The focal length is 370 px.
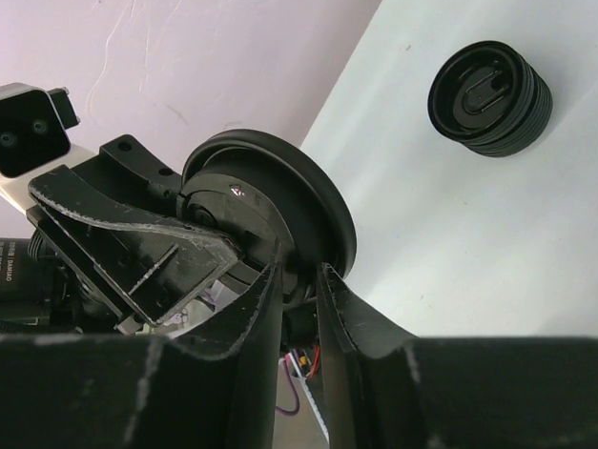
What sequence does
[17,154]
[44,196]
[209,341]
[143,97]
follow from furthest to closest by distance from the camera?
[143,97], [17,154], [44,196], [209,341]

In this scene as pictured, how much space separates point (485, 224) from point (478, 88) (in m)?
0.146

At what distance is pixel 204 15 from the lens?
519mm

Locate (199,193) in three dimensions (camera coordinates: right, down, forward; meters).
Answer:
(-0.043, -0.013, 0.160)

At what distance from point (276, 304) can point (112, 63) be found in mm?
537

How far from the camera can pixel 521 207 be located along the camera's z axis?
1.246ft

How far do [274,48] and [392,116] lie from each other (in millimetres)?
220

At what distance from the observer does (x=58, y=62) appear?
48.9 cm

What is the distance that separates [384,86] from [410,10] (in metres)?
0.110

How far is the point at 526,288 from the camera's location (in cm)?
36.7

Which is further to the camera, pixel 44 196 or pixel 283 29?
pixel 283 29

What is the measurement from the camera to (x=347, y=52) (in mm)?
636

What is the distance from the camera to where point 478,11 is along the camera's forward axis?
0.445m

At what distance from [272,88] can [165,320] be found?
1.692ft

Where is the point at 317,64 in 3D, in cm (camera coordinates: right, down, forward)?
(3.1, -27.2, 63.2)

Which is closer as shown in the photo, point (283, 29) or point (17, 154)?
point (17, 154)

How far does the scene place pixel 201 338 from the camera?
0.074m

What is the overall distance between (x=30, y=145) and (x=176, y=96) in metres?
0.397

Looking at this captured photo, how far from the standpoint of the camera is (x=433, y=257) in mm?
451

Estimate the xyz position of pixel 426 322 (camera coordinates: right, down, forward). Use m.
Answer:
(0.154, 0.119, 0.448)

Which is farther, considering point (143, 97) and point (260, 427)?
point (143, 97)

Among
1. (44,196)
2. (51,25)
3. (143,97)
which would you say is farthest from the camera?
(143,97)

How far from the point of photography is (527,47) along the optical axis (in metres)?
0.394
